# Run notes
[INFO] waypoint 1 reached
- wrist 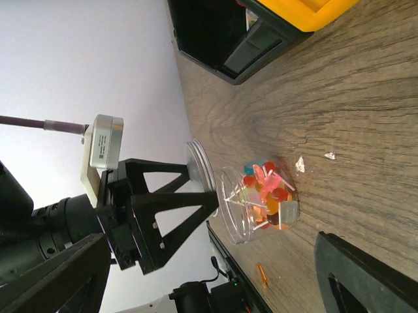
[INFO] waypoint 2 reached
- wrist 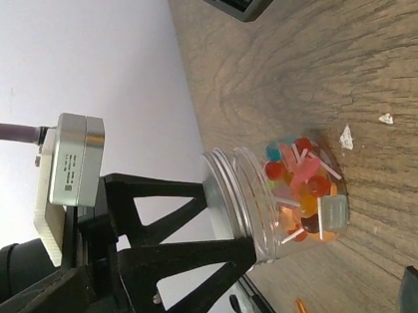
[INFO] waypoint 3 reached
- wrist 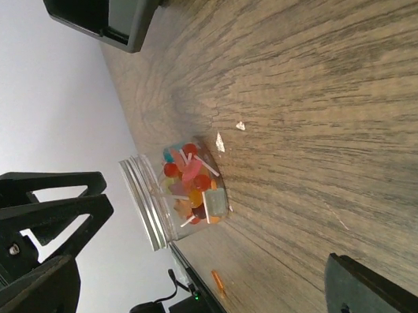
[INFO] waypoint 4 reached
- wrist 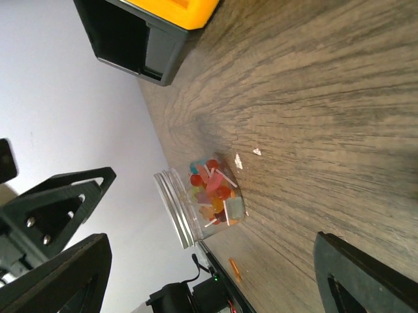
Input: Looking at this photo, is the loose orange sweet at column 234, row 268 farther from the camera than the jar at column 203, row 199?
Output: Yes.
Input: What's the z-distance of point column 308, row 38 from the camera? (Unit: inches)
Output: Roughly 4.0 in.
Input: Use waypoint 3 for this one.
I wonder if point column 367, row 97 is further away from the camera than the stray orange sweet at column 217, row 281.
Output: No.
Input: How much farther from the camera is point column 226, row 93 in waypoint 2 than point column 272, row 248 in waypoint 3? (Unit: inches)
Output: 10.2 in.
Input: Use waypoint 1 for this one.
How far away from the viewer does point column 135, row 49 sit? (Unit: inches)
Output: Roughly 27.3 in.
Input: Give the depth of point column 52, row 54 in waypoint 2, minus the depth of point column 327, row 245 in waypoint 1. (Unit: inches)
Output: 24.1 in.
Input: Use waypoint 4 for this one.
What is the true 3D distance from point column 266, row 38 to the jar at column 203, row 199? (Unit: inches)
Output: Roughly 6.1 in.
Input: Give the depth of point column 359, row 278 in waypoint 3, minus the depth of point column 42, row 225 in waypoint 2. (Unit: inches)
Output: -4.9 in.
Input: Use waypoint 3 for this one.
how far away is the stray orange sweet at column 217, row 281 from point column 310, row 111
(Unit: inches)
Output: Roughly 12.8 in.
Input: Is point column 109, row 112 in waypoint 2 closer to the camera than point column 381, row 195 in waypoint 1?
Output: No.
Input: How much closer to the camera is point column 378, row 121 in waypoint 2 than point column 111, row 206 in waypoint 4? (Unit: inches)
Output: 20.7 in.
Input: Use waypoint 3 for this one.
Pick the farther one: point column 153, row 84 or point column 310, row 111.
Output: Point column 153, row 84.
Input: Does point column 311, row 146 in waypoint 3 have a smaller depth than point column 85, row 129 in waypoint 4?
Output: Yes.
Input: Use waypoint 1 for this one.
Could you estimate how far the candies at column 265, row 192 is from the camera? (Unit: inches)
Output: Roughly 10.1 in.
